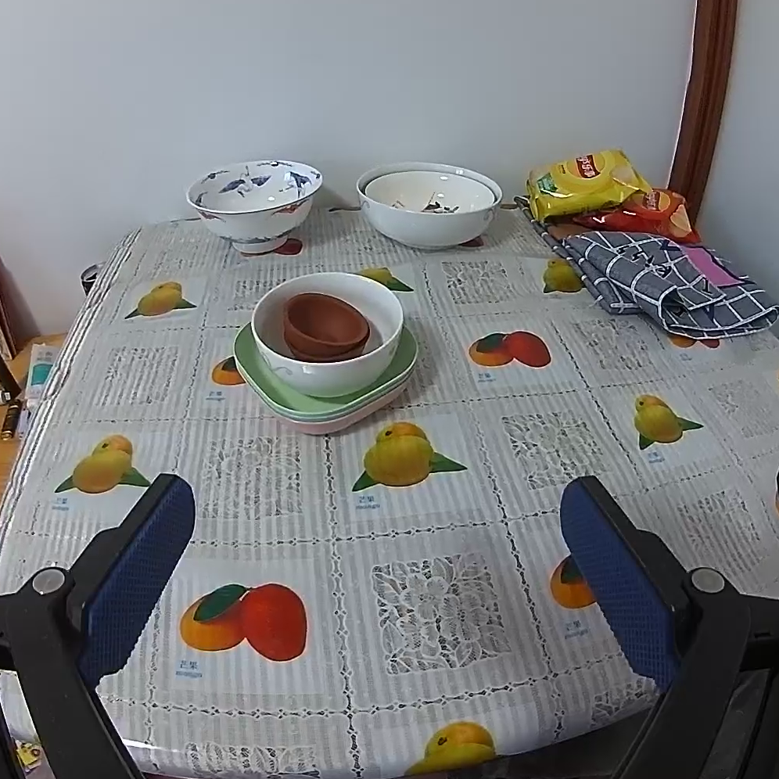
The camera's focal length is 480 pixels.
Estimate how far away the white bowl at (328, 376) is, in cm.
38.2
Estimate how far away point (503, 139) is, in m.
0.700
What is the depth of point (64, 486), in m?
0.324
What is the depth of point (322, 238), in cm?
63.6
